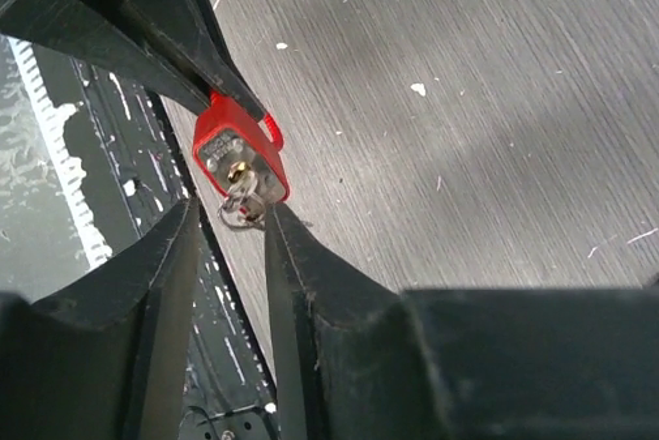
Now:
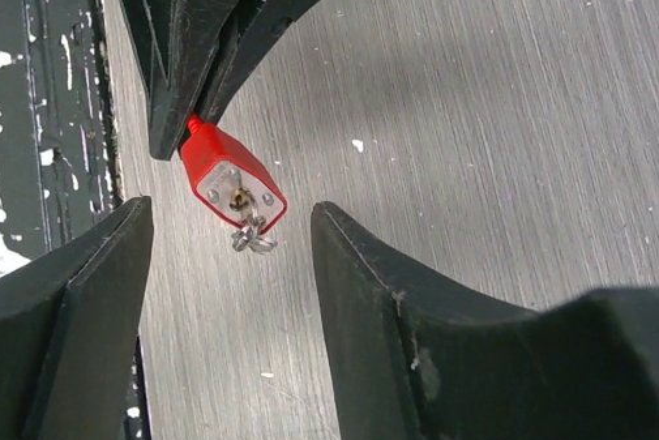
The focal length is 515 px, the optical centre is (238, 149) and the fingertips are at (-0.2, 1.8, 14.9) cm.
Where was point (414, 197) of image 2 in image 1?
[498, 128]
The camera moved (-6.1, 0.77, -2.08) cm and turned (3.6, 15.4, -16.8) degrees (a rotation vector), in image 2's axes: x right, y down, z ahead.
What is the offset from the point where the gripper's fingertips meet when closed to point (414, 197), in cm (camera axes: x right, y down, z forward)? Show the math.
In image 1: (498, 128)
Lens distortion: small
Without the rotation = (498, 128) rotated by (-3.6, -15.4, 16.8) degrees = (335, 211)
Disparity in x = 335 − 414 = -79 px
Pixels from centre = 335 − 238 = 97 px
Depth = (focal length × move right − pixels from centre × move ahead) / disparity = (515 × (-6.1) − 97 × (-2.08)) / (-79) = (-3141.5 − (-201.76)) / (-79) = -2939.74 / (-79) = 37.2 cm
Right of the camera = (x − centre x) × depth / focal length = (414 − 238) × 37.2 / 515 = 12.7 cm
Down from the camera = (y − centre y) × depth / focal length = (197 − 149) × 37.2 / 515 = 3.5 cm
From the fingertips = (right, down, depth) − fingertips = (12.7, 3.5, 37.2) − (-0.2, 1.8, 14.9) = (12.9, 1.7, 22.3) cm
If I closed now, would that point be between the fingertips? no
